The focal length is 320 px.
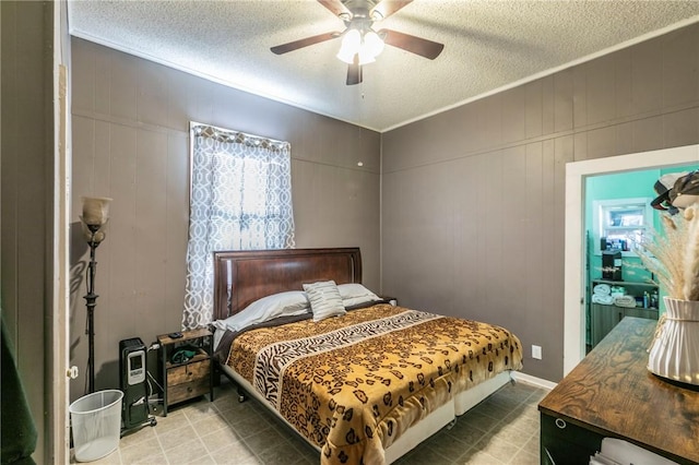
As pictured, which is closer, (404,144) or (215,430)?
(215,430)

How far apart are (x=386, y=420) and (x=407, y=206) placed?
3.08 m

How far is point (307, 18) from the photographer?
2303 millimetres

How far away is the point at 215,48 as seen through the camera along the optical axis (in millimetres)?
2691

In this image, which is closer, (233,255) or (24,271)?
(24,271)

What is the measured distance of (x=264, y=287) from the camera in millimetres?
3391

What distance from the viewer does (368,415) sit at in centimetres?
161

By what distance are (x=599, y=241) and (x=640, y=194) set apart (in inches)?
29.1

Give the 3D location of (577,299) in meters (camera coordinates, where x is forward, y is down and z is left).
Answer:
(2.87, 0.61, -2.06)

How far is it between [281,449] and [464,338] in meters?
1.55

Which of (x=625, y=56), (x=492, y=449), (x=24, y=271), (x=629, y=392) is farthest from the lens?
(x=625, y=56)

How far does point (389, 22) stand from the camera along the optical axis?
236cm

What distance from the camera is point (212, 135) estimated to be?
311 centimetres

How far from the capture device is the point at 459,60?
113 inches

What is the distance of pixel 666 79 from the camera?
8.14 ft

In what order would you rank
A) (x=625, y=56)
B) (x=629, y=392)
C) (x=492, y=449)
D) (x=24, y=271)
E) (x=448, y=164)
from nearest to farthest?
1. (x=24, y=271)
2. (x=629, y=392)
3. (x=492, y=449)
4. (x=625, y=56)
5. (x=448, y=164)

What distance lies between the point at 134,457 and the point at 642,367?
2949mm

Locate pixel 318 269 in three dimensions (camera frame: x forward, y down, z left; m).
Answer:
(3.89, 0.45, 0.38)

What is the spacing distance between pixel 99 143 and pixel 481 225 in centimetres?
372

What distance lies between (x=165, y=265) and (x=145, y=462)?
4.93 feet

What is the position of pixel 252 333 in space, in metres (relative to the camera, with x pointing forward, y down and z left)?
(2.68, 0.85, 0.82)

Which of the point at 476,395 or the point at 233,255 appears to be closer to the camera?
the point at 476,395

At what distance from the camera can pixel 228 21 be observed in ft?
7.69
